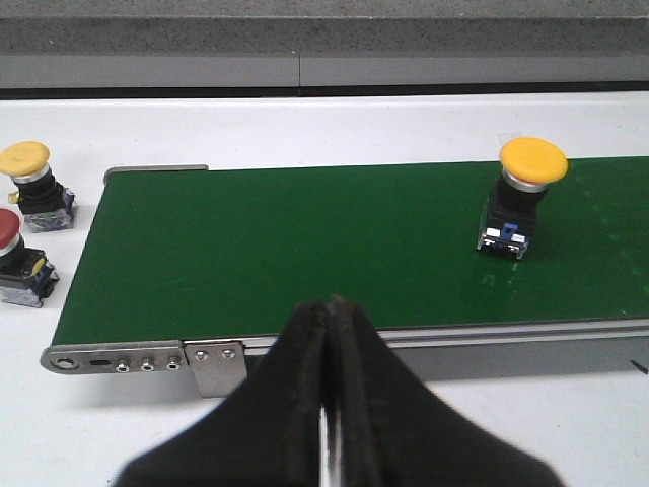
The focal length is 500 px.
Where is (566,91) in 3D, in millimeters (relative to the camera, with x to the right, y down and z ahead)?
(288, -155, 600)

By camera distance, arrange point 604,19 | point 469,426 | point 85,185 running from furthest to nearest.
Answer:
point 604,19
point 85,185
point 469,426

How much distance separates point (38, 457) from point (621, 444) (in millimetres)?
367

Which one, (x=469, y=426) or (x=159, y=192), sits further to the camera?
(x=159, y=192)

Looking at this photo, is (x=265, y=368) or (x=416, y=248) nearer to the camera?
(x=265, y=368)

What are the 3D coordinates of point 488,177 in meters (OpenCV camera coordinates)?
(0.128, -0.035, 0.393)

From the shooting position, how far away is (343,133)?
53.8cm

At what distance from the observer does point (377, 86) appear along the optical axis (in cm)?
58.6

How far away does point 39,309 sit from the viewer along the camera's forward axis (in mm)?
380

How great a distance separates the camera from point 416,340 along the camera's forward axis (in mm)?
303

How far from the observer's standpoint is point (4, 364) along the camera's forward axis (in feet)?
1.144

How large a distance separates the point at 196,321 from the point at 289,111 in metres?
0.324

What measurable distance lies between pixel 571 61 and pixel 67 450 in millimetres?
601

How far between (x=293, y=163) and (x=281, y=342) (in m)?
0.424

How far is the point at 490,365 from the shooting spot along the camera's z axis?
0.357 metres

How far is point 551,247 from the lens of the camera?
343 millimetres

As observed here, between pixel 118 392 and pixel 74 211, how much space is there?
188mm

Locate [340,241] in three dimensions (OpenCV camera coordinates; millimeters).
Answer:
(10, 15, 345)

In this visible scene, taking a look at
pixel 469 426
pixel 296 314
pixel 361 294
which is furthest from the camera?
pixel 361 294

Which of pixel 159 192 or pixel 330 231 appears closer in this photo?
pixel 330 231

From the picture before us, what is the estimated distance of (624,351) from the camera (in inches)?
14.41

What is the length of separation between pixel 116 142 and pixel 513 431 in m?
0.445

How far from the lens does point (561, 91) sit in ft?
1.969
